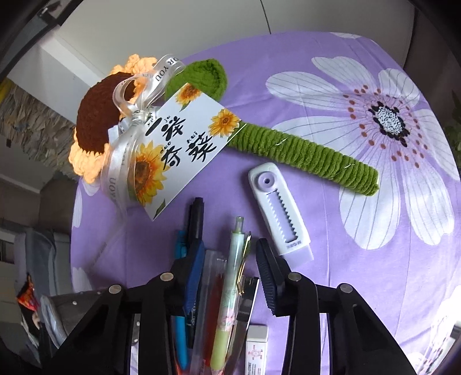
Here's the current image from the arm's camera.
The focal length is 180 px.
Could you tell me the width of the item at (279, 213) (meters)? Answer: 0.024 meters
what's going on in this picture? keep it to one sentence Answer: a gripper reaches over a purple floral surface holding some pens, a small white gadget and a crocheted sunflower with a tag tied on by ribbon.
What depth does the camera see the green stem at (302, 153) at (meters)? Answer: 0.112 meters
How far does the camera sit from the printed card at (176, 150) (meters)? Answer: 0.139 meters
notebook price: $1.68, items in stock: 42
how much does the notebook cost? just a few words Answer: $1.68
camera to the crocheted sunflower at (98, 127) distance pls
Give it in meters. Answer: 0.163 meters
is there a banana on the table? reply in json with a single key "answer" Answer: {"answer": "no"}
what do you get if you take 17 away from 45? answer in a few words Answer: it's 28
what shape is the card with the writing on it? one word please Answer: rectangular
